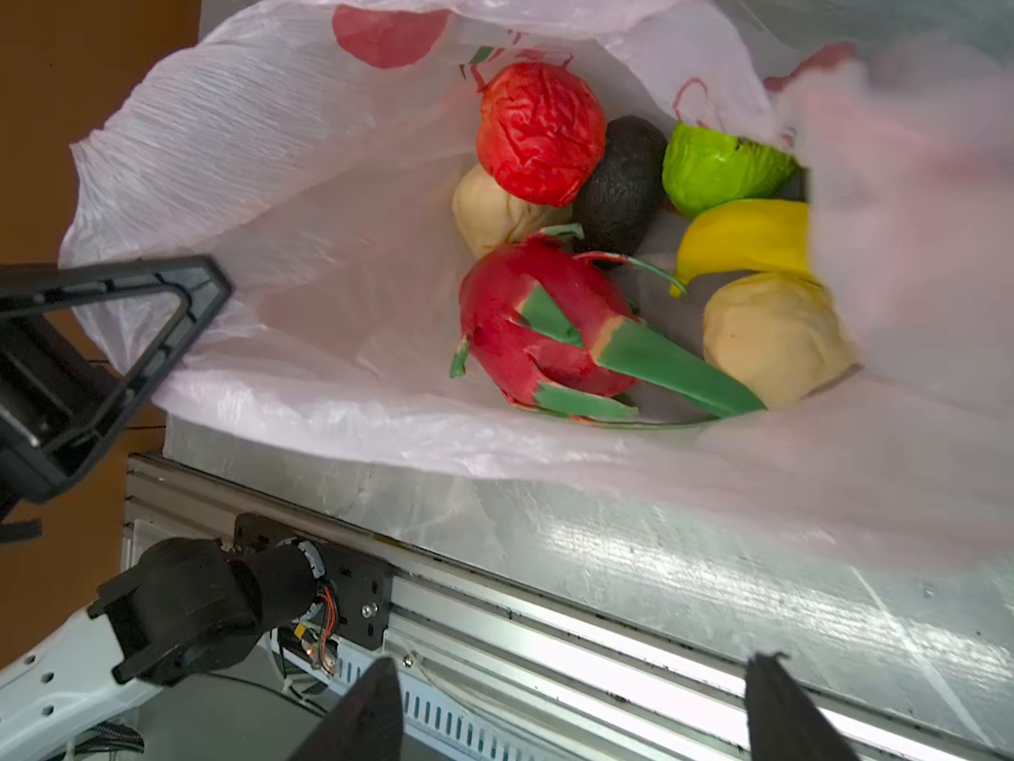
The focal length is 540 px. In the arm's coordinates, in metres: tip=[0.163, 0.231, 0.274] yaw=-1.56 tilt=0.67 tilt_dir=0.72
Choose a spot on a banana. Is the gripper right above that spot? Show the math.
Banana: at (745, 234)
Where the gripper would land: (763, 473)
Offset right in the picture ~ 0.000 m
Offset up in the picture ~ 0.124 m
Picture right, in the arm's axes = (cos(yaw), sin(yaw)) = (cos(-1.56), sin(-1.56)) = (0.011, -1.000)
Picture up, in the arm's axes = (-sin(yaw), cos(yaw)) = (1.000, 0.011)
Move = offset right * picture right + offset up * picture up = 0.000 * (0.011, -1.000) + 0.124 * (1.000, 0.011) = (0.124, 0.001) m
New position = tip + move = (0.163, 0.231) + (0.124, 0.001) = (0.287, 0.232) m
Distance to move = sqrt(0.124**2 + 0.001**2) = 0.124 m
Lined up (within 0.02 m)? 0.124 >= 0.02, so no
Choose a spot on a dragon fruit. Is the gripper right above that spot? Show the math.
Dragon fruit: at (542, 331)
Where the gripper would land: (763, 473)
Offset right in the picture ~ -0.100 m
Offset up in the picture ~ 0.079 m
Picture right, in the arm's axes = (cos(yaw), sin(yaw)) = (cos(-1.56), sin(-1.56)) = (0.011, -1.000)
Picture up, in the arm's axes = (-sin(yaw), cos(yaw)) = (1.000, 0.011)
Move = offset right * picture right + offset up * picture up = -0.100 * (0.011, -1.000) + 0.079 * (1.000, 0.011) = (0.078, 0.101) m
New position = tip + move = (0.163, 0.231) + (0.078, 0.101) = (0.241, 0.332) m
Distance to move = sqrt(0.078**2 + 0.101**2) = 0.128 m
Lined up (within 0.02 m)? 0.128 >= 0.02, so no
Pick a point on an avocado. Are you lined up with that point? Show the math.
Avocado: at (625, 181)
Where the gripper would land: (763, 473)
Offset right in the picture ~ -0.066 m
Offset up in the picture ~ 0.162 m
Picture right, in the arm's axes = (cos(yaw), sin(yaw)) = (cos(-1.56), sin(-1.56)) = (0.011, -1.000)
Picture up, in the arm's axes = (-sin(yaw), cos(yaw)) = (1.000, 0.011)
Move = offset right * picture right + offset up * picture up = -0.066 * (0.011, -1.000) + 0.162 * (1.000, 0.011) = (0.161, 0.068) m
New position = tip + move = (0.163, 0.231) + (0.161, 0.068) = (0.324, 0.299) m
Distance to move = sqrt(0.161**2 + 0.068**2) = 0.175 m
Lined up (within 0.02 m)? 0.175 >= 0.02, so no
